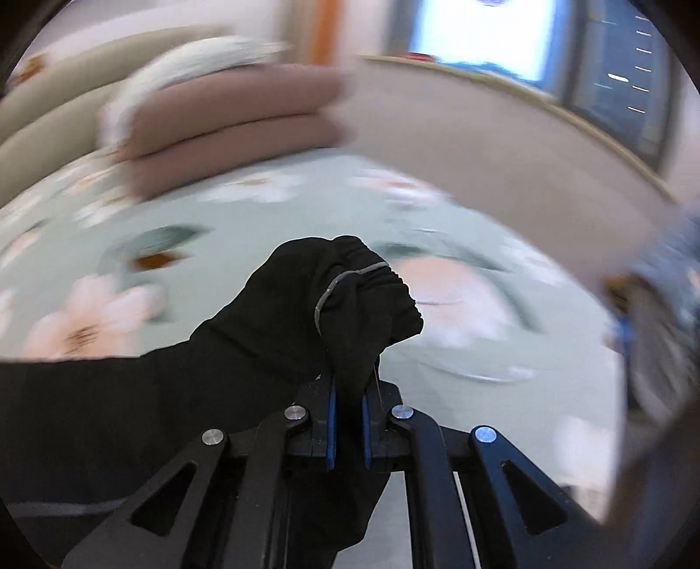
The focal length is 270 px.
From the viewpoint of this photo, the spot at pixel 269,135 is 21 in away.
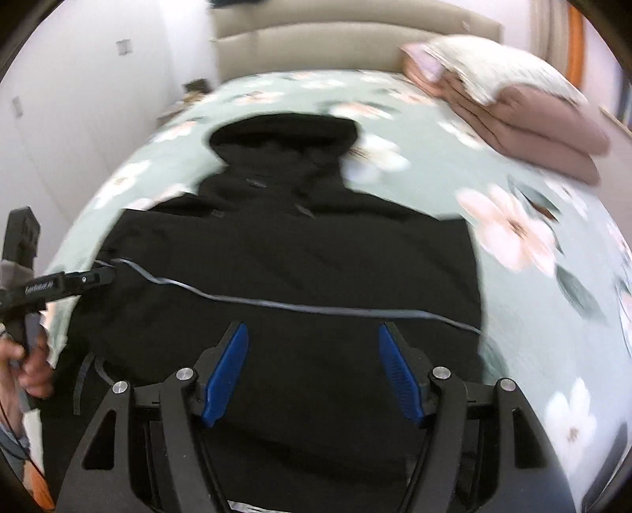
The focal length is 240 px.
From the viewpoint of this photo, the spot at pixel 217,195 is 12 in away.
